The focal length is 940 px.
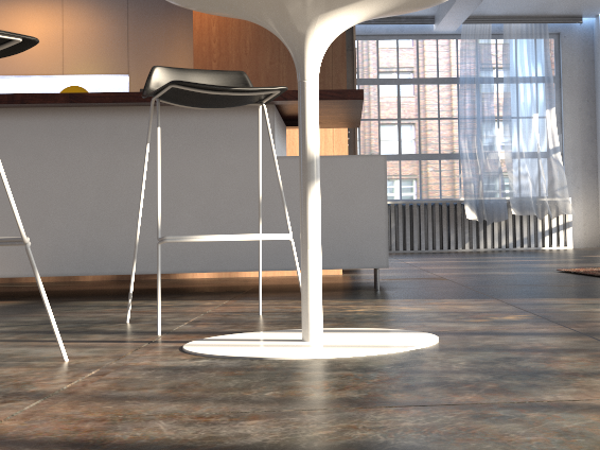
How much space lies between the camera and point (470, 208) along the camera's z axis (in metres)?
15.1

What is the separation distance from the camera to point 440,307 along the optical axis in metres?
3.36

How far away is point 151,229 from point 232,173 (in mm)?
468

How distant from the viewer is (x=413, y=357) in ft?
6.52

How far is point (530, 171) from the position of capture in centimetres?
1530

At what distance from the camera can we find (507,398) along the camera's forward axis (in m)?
1.45

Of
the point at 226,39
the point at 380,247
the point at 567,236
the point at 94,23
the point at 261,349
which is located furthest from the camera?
the point at 567,236

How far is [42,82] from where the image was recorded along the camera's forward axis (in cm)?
757

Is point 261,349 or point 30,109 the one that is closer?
point 261,349

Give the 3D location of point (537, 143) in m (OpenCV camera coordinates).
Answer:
(4.00, -1.36, 15.45)

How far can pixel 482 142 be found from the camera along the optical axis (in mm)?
15653

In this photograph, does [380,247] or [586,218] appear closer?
[380,247]

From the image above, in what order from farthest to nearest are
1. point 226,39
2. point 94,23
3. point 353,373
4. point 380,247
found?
point 94,23
point 226,39
point 380,247
point 353,373

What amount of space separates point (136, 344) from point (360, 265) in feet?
7.26

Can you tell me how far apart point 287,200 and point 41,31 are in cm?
361

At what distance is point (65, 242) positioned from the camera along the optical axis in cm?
461

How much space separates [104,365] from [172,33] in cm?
556

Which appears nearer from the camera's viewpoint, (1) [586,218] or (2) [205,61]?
(2) [205,61]

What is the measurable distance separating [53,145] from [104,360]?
268 cm

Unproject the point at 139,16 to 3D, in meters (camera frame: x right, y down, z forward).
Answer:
(-1.22, -1.59, 7.30)

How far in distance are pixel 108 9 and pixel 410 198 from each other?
9.27 m

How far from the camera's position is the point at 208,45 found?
264 inches

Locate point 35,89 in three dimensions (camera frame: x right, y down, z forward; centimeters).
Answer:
(-204, -106, 757)
